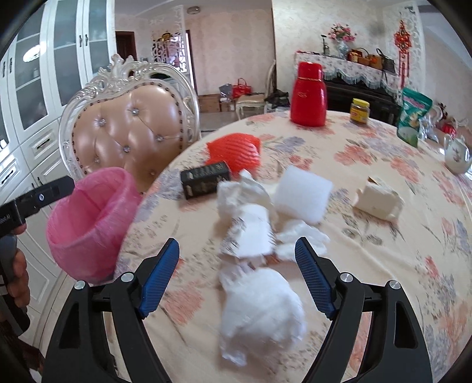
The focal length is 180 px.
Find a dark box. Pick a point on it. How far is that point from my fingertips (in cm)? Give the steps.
Where the fingertips would meet: at (238, 244), depth ≈ 12.9 cm
Dark box: at (200, 181), depth ≈ 29.6 cm
Ahead = object depth - fingertip depth = 29.6 - 12.9 = 16.7 cm
Right of the fingertips ≈ -6.1 cm
Down from the fingertips ≈ -5.8 cm
Total distance = √(ahead² + right² + down²) = √(16.7² + (-6.1)² + (-5.8)²) = 18.7 cm
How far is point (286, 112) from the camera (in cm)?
72.2
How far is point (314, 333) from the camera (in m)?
0.133
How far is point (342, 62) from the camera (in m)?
1.547
